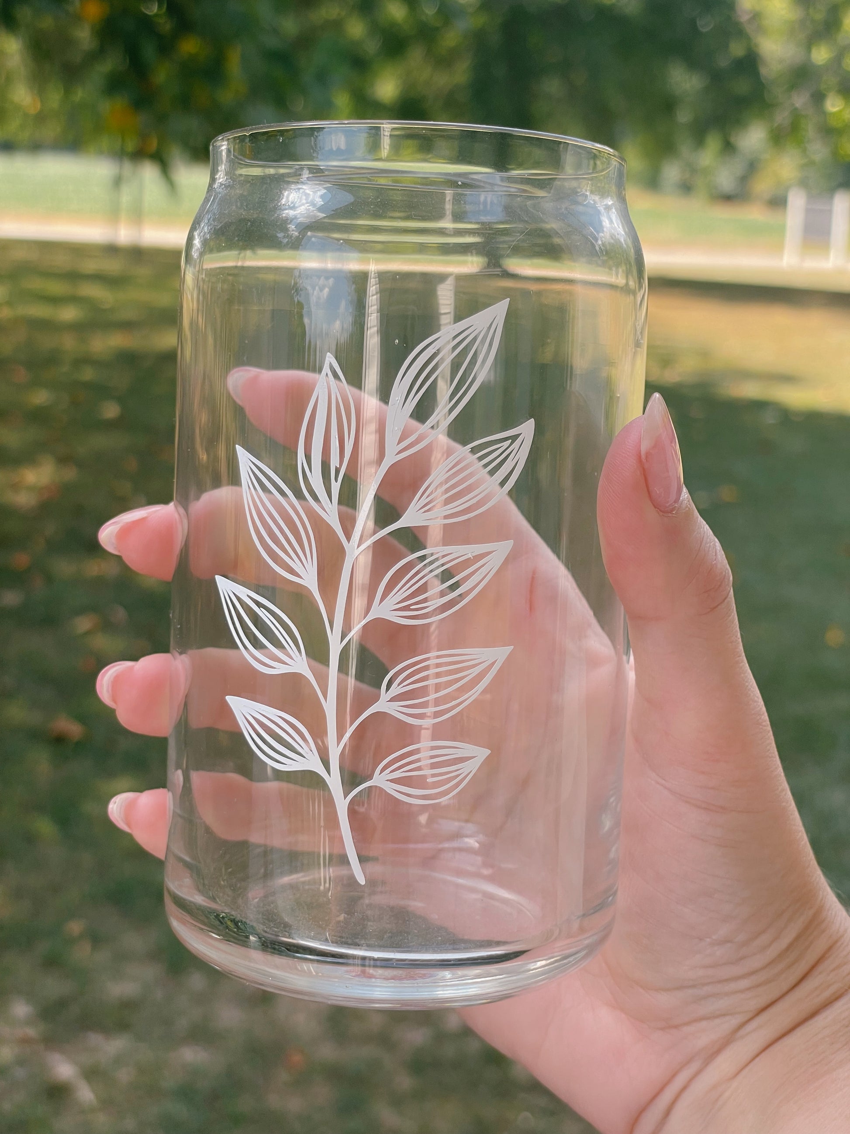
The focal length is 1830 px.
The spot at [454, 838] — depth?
301 mm.

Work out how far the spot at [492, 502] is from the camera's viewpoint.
276 mm.

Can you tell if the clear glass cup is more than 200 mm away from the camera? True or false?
True.

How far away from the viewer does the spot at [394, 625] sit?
279 mm.

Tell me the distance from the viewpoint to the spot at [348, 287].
274 mm.

